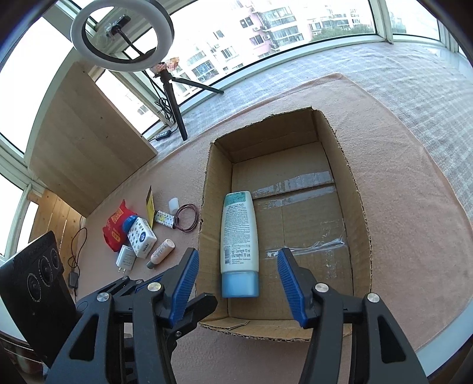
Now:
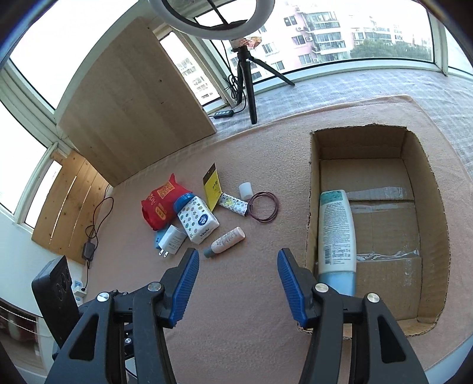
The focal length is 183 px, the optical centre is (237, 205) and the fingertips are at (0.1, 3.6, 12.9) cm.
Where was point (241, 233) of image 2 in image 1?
[171, 244]
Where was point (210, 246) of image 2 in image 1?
[150, 259]
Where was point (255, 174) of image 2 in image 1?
[182, 189]
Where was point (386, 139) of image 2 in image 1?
[294, 126]
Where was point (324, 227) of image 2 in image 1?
[224, 228]
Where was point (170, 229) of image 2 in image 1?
[122, 249]
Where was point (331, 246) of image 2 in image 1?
[230, 246]
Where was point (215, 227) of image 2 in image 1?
[153, 241]
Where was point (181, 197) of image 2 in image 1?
[126, 220]
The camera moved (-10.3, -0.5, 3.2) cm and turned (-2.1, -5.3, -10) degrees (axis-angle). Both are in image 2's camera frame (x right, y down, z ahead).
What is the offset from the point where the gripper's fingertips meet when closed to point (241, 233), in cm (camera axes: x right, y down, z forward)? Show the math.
Same point in image 1: (171, 244)
Lens distortion: too large to triangulate
Depth by eye: about 27.3 cm
Right of the camera = (x - centre x) * depth / focal length = (241 - 237) * 27.3 / 183 = 0.6 cm
Down from the camera = (y - centre y) * depth / focal length = (233 - 205) * 27.3 / 183 = 4.2 cm
From the fingertips = (right, down, depth) - fingertips = (0.6, 4.2, 27.3) - (0.1, 3.6, 12.9) = (0.5, 0.6, 14.4) cm
Is that point where the fingertips would close? no
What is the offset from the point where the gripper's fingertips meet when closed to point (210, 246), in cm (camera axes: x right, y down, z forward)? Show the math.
Same point in image 1: (150, 259)
Lens distortion: too large to triangulate
Depth by eye: about 28.8 cm
Right of the camera: about -4.4 cm
Down from the camera: about 6.7 cm
From the fingertips = (right, down, depth) - fingertips = (-4.4, 6.7, 28.8) - (0.1, 3.6, 12.9) = (-4.5, 3.1, 15.9) cm
Is that point where the fingertips would close? no
